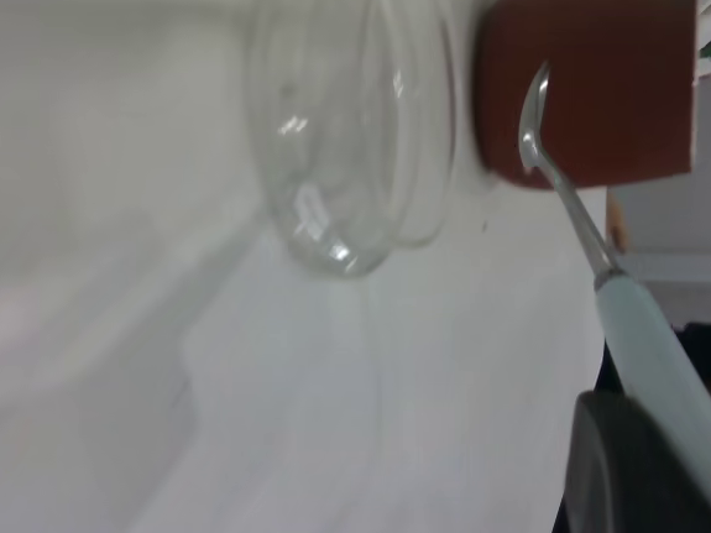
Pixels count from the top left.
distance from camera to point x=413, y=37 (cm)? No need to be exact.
Looking through the camera, point x=413, y=37 is about 26 cm away.
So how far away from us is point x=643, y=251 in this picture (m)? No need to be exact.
Point x=643, y=251 has a depth from the camera of 1.66 m.
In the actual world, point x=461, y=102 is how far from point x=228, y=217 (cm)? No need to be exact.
The distance separating point x=461, y=102 and point x=228, y=217 is roughly 18 cm.
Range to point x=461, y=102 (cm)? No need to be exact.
Point x=461, y=102 sits 32 cm from the camera.
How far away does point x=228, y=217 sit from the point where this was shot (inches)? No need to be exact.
Point x=228, y=217 appears at a camera distance of 7 in.
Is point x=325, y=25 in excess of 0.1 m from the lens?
yes
